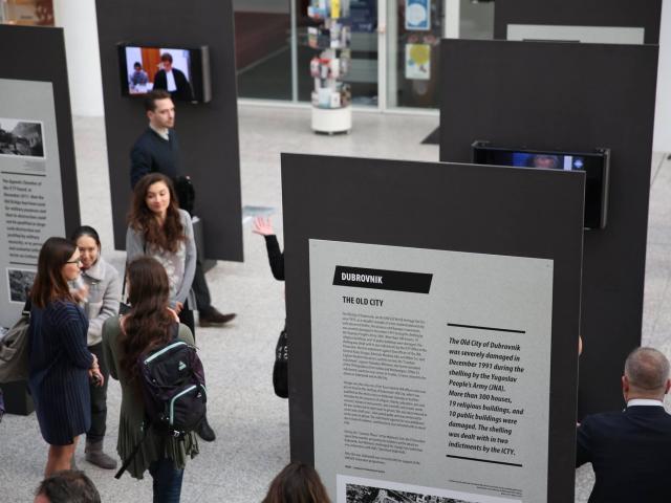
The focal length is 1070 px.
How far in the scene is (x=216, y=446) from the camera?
6.55 meters

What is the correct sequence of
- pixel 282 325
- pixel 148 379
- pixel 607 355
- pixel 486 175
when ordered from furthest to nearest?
pixel 282 325 → pixel 607 355 → pixel 148 379 → pixel 486 175

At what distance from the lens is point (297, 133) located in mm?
14461

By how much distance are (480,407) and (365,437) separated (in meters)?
0.49

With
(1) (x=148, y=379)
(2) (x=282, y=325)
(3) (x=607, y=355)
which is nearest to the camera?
(1) (x=148, y=379)

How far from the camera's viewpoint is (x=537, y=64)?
5848mm

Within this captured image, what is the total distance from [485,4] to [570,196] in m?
12.1

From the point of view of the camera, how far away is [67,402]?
541 cm

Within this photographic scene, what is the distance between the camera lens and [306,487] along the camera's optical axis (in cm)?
336

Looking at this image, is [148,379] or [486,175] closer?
[486,175]

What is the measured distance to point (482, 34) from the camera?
15.4 metres

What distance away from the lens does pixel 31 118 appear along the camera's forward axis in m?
6.25

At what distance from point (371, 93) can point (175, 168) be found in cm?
845

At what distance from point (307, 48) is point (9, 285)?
10243mm

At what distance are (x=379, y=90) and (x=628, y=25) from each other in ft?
27.4

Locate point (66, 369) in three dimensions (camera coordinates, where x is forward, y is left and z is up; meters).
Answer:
(5.35, 1.34, -0.59)

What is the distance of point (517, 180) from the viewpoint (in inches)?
146

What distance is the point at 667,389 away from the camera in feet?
13.9

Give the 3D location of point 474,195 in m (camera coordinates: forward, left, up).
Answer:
(3.80, -0.49, 0.20)

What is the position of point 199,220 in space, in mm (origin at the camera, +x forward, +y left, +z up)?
(9391, 1187, 270)

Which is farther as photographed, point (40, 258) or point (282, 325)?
point (282, 325)

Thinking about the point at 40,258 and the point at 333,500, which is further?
the point at 40,258

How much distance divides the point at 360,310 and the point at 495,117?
7.81 feet
